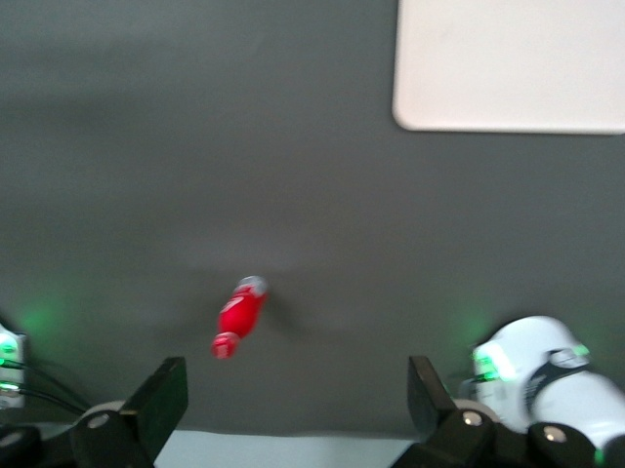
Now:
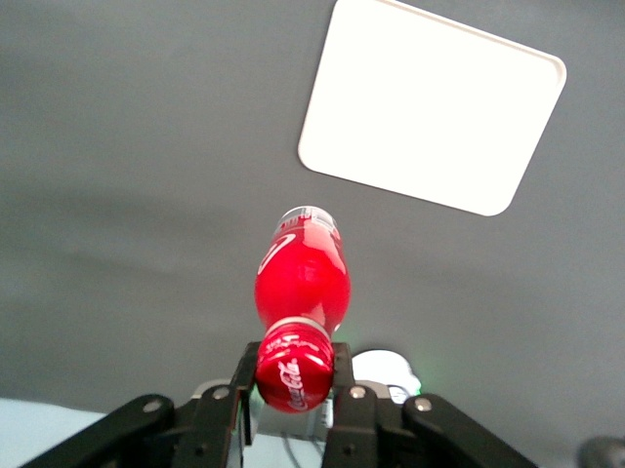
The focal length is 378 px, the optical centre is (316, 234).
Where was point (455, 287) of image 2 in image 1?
[603, 223]
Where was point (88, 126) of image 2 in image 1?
[190, 139]
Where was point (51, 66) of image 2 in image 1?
[152, 92]
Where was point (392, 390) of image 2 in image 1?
[560, 353]
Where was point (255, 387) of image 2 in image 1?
on the gripper
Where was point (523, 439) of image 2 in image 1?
out of view
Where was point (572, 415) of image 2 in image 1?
out of view
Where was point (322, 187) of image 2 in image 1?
[426, 143]
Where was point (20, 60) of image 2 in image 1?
[128, 94]
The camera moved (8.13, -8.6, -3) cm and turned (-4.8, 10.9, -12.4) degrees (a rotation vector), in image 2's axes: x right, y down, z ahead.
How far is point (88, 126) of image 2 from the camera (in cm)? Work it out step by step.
Same point in image 1: (190, 139)
Lens distortion: small
Without the rotation = (190, 139) rotated by (4.8, -10.9, 12.4) degrees = (130, 59)
Shift in y = 59 − 126 = -67 px
Pixels from centre = 59 − 234 = -175 px
Depth = (focal length × move down − pixels from centre × move ahead) ÷ shift = (378 × (-8.6) − (-175) × (-3)) ÷ (-67) = (-3250.8 − 525) ÷ (-67) = -3775.8 ÷ (-67) = 56.4 cm
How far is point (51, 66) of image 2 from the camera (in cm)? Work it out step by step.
Same point in image 1: (152, 92)
Lens distortion: small
Without the rotation = (152, 92) rotated by (4.8, -10.9, 12.4) degrees = (94, -8)
Shift in y = -8 − 66 = -74 px
Pixels from centre = -8 − 234 = -242 px
Depth = (focal length × move down − pixels from centre × move ahead) ÷ shift = (378 × (-8.6) − (-242) × (-3)) ÷ (-74) = (-3250.8 − 726) ÷ (-74) = -3976.8 ÷ (-74) = 53.7 cm
